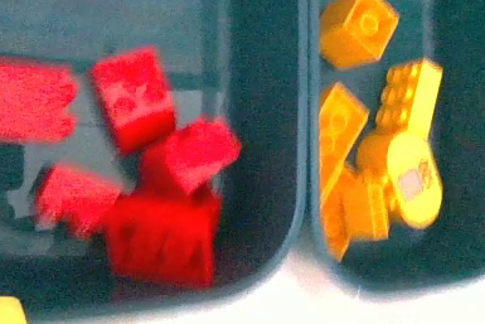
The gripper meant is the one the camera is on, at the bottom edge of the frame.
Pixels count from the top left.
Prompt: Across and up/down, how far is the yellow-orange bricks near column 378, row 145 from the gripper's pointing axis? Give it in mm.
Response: Right by 70 mm, then down by 74 mm.

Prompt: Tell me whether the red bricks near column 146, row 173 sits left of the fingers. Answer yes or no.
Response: Yes.

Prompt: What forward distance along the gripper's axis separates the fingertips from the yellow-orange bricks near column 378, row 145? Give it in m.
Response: Around 0.218 m.

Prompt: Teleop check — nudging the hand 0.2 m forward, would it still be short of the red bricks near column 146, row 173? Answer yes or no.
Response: No.

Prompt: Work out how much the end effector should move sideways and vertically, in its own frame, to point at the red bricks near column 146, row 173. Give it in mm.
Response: Left by 62 mm, then down by 53 mm.

